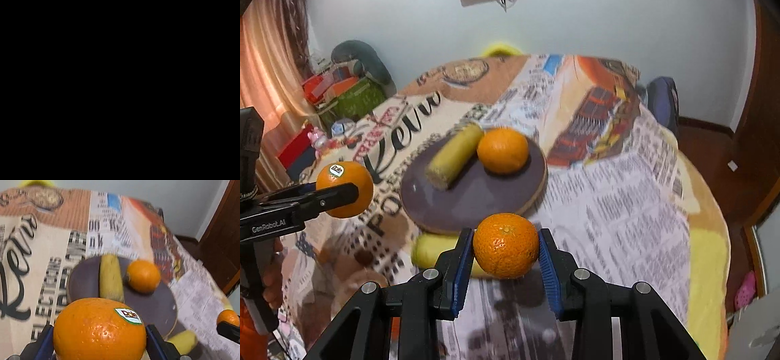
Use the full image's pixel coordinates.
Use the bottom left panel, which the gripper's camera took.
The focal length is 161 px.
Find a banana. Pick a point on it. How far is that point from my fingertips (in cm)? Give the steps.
Where the fingertips would meet: at (100, 327), depth ≈ 13.1 cm
Banana: at (111, 279), depth ≈ 24.5 cm
Ahead = object depth - fingertip depth = 24.5 - 13.1 = 11.4 cm
Right of the fingertips ≈ 1.6 cm
Down from the fingertips ≈ -4.4 cm
Total distance = sqrt(ahead^2 + right^2 + down^2) = sqrt(11.4^2 + 1.6^2 + (-4.4)^2) = 12.3 cm
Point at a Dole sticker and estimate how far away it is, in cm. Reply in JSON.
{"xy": [129, 316], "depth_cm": 10.6}
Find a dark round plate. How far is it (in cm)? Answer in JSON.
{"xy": [155, 305], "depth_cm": 27.3}
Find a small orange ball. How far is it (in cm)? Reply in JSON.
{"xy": [228, 316], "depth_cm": 15.6}
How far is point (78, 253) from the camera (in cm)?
33.2
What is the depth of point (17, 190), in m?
0.400
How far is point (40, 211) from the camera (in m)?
0.390
